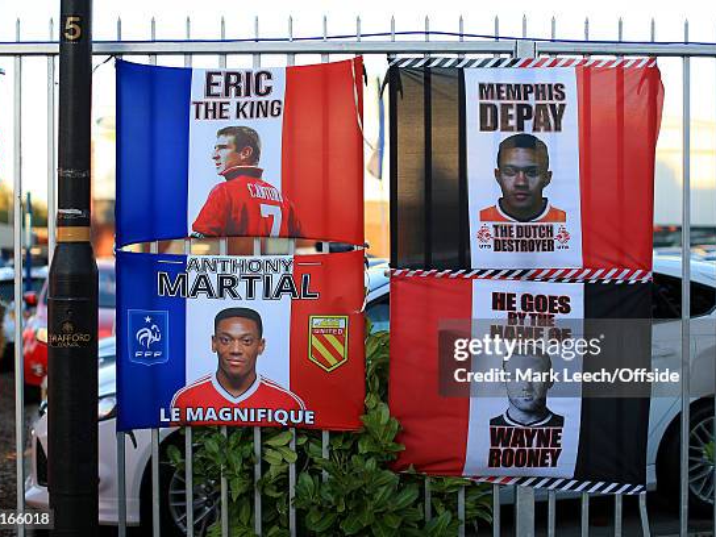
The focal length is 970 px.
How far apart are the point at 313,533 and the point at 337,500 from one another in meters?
0.32

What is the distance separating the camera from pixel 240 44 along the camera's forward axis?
16.1 ft

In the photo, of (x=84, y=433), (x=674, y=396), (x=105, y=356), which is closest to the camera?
(x=84, y=433)

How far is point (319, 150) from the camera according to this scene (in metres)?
4.88

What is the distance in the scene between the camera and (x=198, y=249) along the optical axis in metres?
5.21

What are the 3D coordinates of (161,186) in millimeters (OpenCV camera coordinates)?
(-993, -415, 4914)

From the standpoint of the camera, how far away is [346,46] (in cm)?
488

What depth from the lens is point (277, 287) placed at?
4882 millimetres

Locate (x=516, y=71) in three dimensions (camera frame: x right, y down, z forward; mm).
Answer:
(799, -991, 4888)

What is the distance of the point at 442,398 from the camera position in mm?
4950

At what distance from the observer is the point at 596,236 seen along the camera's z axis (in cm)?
488

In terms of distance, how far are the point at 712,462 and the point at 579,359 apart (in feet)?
3.92

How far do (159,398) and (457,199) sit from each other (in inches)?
71.8

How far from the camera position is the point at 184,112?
194 inches

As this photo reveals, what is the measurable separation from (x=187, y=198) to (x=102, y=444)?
196 centimetres

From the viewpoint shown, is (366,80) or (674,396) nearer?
(366,80)

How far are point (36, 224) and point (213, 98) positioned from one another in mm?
16983

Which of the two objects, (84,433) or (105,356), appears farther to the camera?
(105,356)

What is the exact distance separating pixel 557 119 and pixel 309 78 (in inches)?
49.7

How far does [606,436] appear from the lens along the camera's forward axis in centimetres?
499

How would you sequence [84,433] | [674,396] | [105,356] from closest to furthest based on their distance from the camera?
[84,433] < [674,396] < [105,356]

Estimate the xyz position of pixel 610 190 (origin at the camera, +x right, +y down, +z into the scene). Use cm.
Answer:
(127, -39, 487)

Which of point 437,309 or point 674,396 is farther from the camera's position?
point 674,396
